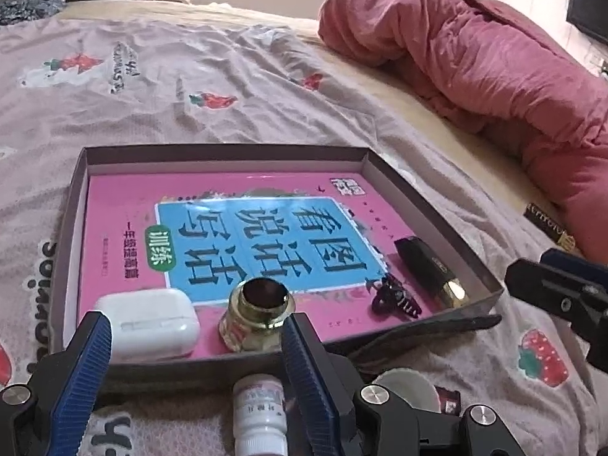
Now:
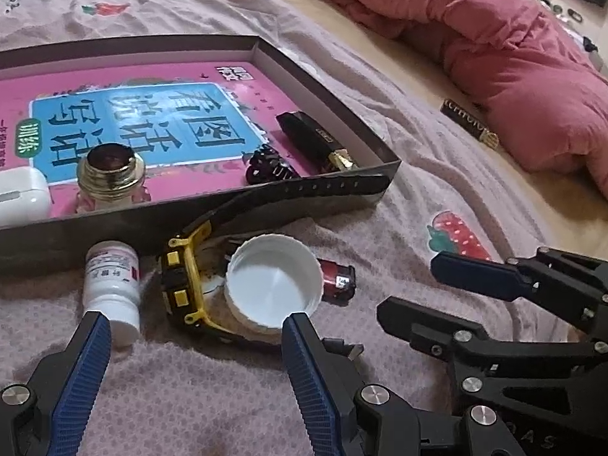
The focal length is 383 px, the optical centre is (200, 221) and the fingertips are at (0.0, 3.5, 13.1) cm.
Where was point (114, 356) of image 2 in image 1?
out of view
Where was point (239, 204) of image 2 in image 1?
[375, 344]
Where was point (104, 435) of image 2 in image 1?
out of view
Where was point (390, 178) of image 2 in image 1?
[497, 310]
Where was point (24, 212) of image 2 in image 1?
[176, 341]
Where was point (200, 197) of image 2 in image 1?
[346, 339]
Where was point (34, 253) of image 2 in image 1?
[181, 380]
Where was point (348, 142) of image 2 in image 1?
[459, 271]
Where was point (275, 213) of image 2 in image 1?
[398, 344]
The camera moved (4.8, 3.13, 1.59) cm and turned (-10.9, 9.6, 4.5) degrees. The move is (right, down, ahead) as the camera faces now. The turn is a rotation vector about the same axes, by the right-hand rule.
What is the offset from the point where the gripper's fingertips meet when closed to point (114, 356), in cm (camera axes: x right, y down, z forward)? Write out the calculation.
In image 1: out of view, so can't triangulate
Estimated depth ≈ 15.8 cm
Right of the camera ≈ -3.8 cm
Down from the camera ≈ 5.9 cm
From the fingertips = (right, down, depth) - fingertips = (-3.8, 5.9, 15.8) - (0.0, 3.5, 13.1) = (-3.8, 2.4, 2.7) cm
Between the fingers? no
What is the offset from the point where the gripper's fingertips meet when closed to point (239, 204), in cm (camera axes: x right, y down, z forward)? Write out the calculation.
In image 1: (375, 344)
Lens distortion: too large to triangulate
Estimated depth ≈ 19.5 cm
Right of the camera = (x - centre x) × depth / focal length = (239 - 200) × 19.5 / 383 = 2.0 cm
Down from the camera = (y - centre y) × depth / focal length = (204 - 221) × 19.5 / 383 = -0.9 cm
From the fingertips = (right, down, depth) - fingertips = (2.0, -0.9, 19.5) - (0.0, 3.5, 13.1) = (2.0, -4.4, 6.4) cm
Between the fingers? no
